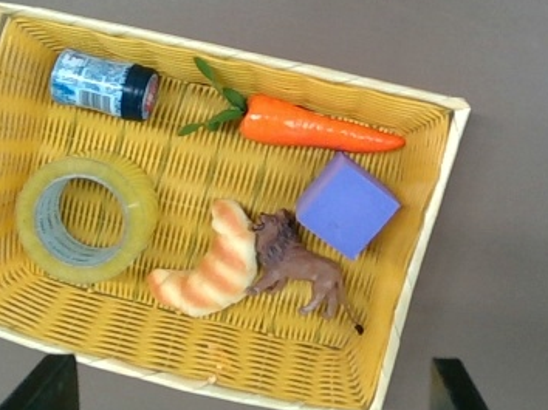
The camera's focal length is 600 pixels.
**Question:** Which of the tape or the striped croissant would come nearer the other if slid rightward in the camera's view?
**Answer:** The tape

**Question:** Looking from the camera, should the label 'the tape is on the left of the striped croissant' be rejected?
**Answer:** No

